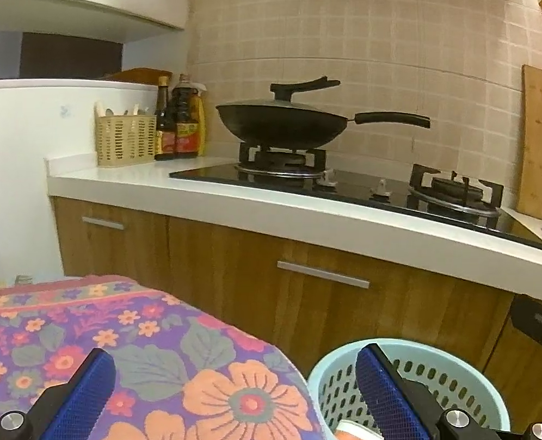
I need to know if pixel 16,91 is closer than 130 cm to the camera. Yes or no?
yes

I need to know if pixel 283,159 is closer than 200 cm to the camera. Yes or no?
yes

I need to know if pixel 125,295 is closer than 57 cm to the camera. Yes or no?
yes

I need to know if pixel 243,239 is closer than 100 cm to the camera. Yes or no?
yes

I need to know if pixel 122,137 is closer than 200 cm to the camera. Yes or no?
yes

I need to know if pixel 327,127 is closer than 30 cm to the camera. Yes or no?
no

